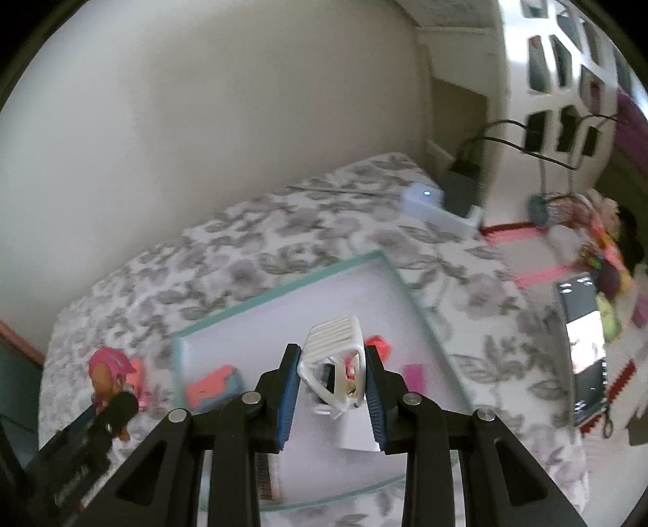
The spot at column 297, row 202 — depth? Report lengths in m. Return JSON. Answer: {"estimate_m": 0.433}
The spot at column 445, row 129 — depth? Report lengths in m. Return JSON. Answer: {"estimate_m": 0.412}
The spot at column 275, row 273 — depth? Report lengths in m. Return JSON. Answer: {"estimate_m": 0.349}
